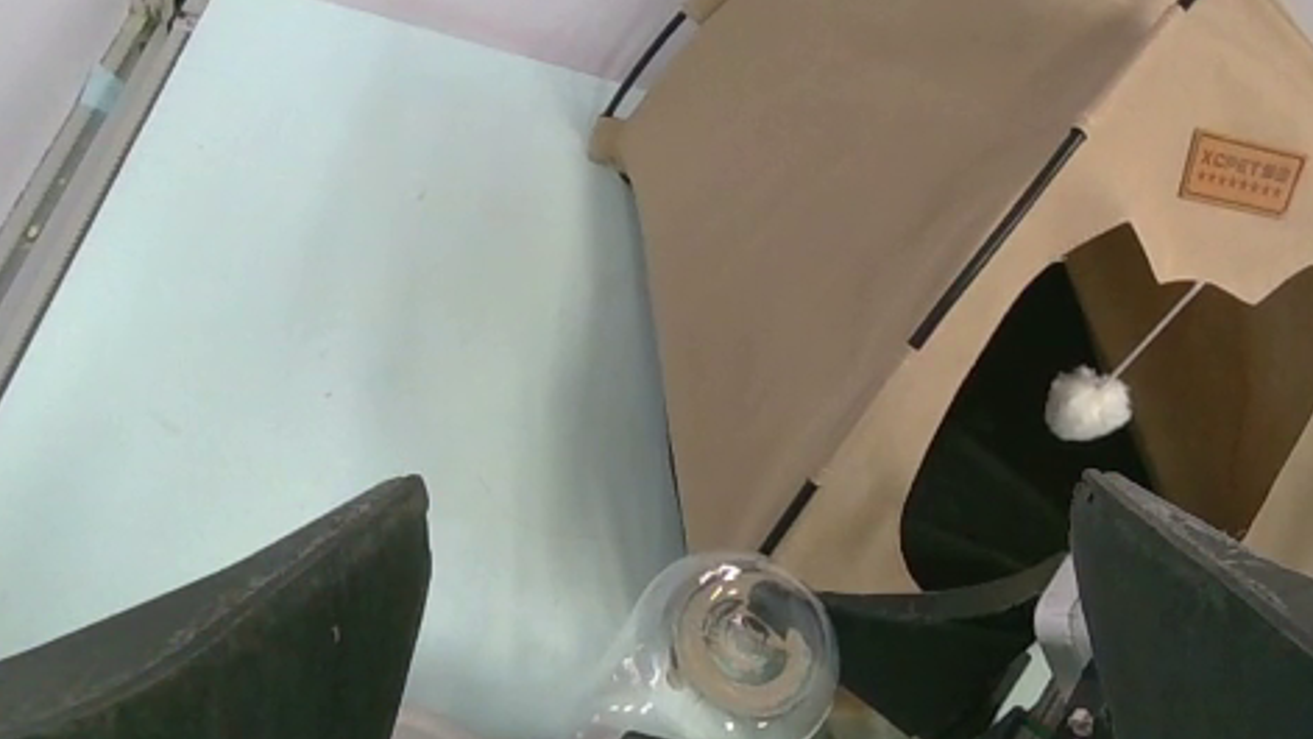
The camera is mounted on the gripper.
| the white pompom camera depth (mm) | 564 |
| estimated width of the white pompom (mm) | 43 |
